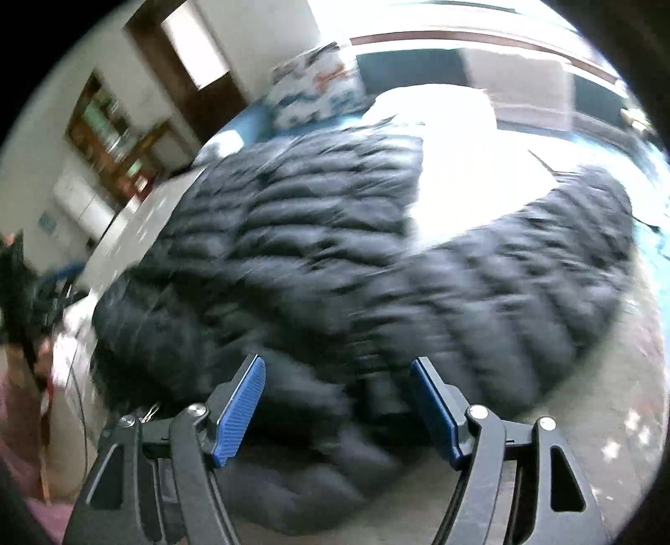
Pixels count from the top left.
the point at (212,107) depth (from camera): 1.702 metres
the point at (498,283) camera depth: 0.149 metres
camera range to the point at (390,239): 0.224 metres
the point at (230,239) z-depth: 0.304 metres
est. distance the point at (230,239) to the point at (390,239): 0.202 metres
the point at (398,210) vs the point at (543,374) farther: the point at (398,210)
